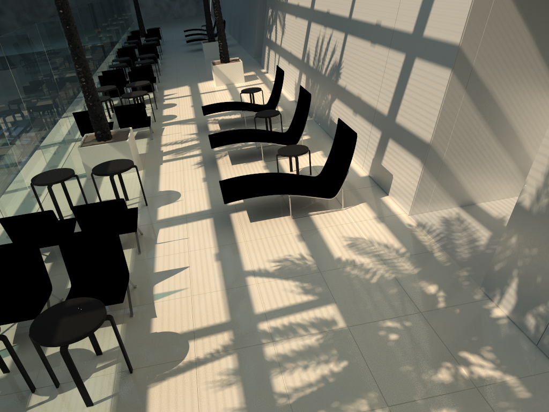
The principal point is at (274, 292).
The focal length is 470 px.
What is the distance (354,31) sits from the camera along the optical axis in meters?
8.91

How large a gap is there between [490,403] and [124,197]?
278 inches

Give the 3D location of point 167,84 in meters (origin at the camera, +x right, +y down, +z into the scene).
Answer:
(-3.88, -7.57, 16.97)

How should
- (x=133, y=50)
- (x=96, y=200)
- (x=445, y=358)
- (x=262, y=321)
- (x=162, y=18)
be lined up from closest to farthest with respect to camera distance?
1. (x=445, y=358)
2. (x=262, y=321)
3. (x=96, y=200)
4. (x=133, y=50)
5. (x=162, y=18)

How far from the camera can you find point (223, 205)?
25.8 feet

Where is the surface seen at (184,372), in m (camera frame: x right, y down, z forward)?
(-0.90, 0.80, 4.68)

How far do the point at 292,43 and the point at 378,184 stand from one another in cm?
776

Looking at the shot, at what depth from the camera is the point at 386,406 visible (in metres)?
4.09

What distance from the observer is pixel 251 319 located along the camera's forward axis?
5.27 m

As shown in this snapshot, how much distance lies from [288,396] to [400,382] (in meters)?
1.03

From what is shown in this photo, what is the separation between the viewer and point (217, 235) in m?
7.02

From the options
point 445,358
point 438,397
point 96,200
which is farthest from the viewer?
point 96,200

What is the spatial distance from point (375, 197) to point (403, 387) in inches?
161

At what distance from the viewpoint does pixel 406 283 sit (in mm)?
5541

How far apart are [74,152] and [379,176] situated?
24.7 ft

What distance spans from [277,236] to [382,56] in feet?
12.1

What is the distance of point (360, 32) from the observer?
866cm

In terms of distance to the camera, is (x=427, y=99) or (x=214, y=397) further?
(x=427, y=99)

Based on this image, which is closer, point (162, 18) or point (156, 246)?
point (156, 246)

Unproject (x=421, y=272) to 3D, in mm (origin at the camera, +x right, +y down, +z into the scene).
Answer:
(1788, -253, 5701)

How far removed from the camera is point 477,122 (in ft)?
20.6

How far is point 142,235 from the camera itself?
7.26 m
